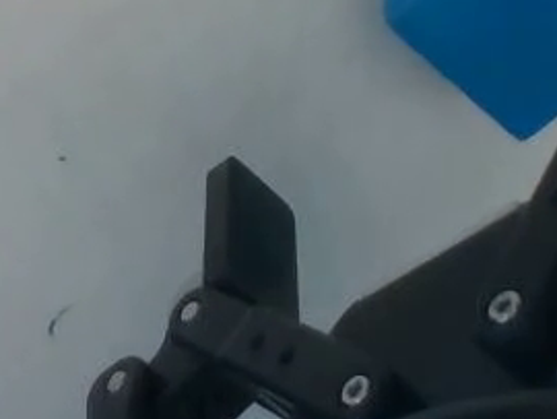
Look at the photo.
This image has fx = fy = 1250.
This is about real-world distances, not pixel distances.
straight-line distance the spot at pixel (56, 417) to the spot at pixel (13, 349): 0.037 meters
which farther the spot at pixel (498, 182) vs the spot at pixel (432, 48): The spot at pixel (498, 182)
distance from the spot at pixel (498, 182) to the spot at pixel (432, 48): 0.096 meters
